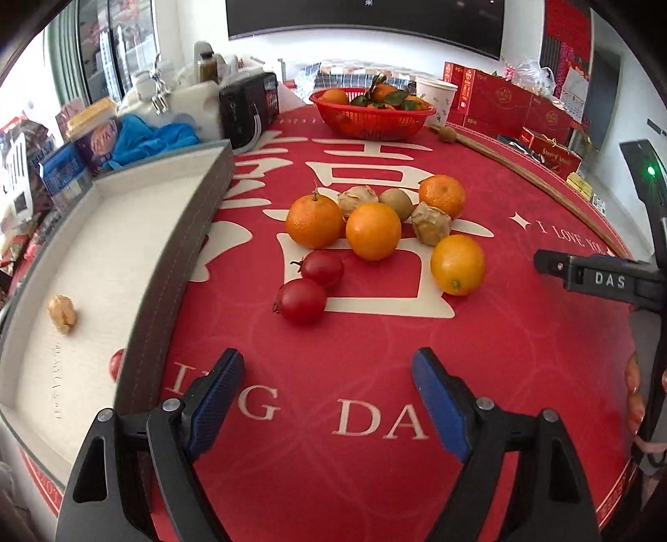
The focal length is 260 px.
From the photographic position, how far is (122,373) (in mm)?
77

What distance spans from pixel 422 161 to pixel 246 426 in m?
0.290

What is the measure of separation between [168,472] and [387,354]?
10.7 cm

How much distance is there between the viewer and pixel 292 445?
96 millimetres

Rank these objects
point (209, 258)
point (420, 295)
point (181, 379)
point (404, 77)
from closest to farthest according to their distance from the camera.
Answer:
point (181, 379), point (420, 295), point (209, 258), point (404, 77)

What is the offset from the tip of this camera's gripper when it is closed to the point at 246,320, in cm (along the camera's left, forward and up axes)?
(4.4, 0.4, 1.5)

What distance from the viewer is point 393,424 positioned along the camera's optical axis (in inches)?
3.98

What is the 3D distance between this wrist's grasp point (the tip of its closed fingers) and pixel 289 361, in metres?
0.021

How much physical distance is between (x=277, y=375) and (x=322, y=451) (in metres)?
0.043

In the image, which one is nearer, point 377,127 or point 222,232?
point 222,232

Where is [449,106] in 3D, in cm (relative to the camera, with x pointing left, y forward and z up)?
(-19.5, 30.2, 28.7)

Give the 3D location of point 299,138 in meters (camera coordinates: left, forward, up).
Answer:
(0.036, 0.291, 0.190)

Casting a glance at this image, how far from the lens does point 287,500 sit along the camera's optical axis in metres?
0.080

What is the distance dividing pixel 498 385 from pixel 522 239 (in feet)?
0.463

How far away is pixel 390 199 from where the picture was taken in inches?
6.45

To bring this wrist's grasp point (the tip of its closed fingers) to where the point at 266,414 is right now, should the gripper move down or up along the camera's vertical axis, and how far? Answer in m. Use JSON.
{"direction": "down", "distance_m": 0.025}

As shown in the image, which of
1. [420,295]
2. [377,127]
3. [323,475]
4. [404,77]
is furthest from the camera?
[404,77]

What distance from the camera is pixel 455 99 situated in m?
1.034

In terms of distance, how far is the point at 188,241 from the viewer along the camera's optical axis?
5.63 inches

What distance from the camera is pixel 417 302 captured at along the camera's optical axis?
14.0 cm

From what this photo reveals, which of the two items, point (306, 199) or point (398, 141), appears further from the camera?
point (398, 141)

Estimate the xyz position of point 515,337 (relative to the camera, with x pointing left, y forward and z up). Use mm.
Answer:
(-114, 123, -32)

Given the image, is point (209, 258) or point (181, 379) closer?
point (181, 379)

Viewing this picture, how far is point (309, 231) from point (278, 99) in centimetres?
36.7

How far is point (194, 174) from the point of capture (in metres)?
0.218

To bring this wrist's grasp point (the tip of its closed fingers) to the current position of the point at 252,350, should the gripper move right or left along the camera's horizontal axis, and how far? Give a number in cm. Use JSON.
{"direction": "left", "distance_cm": 3.8}

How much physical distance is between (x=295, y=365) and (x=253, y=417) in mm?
33
